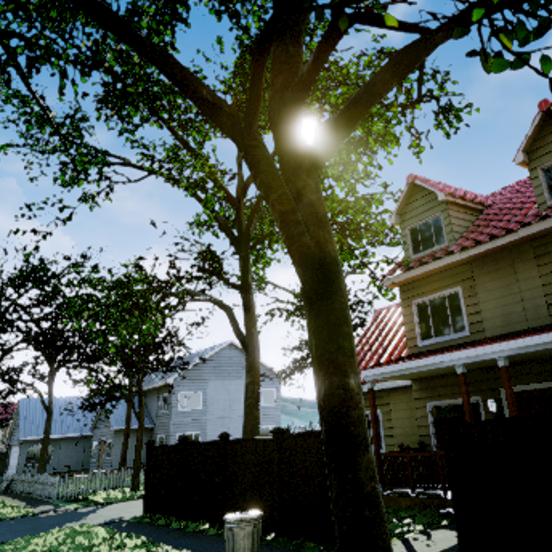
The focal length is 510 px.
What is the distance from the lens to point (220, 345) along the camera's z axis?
47.2 metres

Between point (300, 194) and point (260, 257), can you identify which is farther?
point (260, 257)

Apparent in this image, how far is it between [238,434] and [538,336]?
38.3 metres

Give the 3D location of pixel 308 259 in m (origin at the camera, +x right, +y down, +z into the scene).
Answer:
(0.41, -0.23, 6.15)

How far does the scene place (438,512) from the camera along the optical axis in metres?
12.0

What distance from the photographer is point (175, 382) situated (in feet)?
145

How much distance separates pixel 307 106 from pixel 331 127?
764 centimetres

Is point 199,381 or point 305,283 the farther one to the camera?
point 199,381

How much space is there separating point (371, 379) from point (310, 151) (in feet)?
31.6

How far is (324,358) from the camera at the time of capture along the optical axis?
6.00 m

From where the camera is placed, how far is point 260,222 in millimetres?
25242

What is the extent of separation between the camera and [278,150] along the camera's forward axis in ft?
22.2

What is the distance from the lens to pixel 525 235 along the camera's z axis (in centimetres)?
1244

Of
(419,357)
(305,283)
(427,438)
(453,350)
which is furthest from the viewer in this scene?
(427,438)

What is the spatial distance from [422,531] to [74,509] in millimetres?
18799

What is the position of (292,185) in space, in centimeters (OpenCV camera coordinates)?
(23, -120, 660)

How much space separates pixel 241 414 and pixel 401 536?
36.4 m

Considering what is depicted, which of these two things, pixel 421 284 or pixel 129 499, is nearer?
pixel 421 284

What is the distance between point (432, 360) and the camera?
12901 mm

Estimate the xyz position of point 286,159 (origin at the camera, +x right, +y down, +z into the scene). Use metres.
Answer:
(0.15, -1.56, 6.67)

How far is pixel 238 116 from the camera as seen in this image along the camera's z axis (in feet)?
19.7

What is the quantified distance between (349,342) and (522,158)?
9.70 m

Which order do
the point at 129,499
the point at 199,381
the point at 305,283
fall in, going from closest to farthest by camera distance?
the point at 305,283 → the point at 129,499 → the point at 199,381
